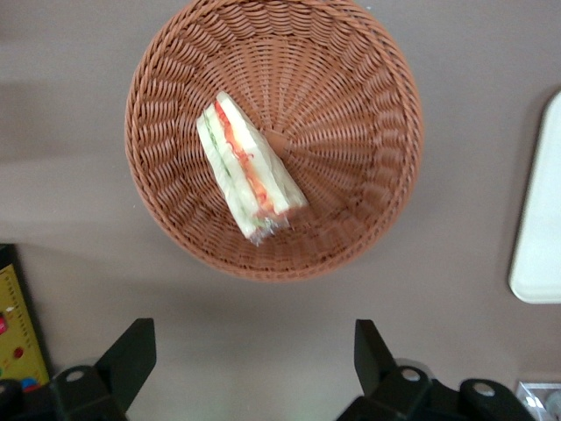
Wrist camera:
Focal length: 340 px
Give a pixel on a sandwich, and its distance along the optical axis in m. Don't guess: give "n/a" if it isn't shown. 246,169, 0.297 m
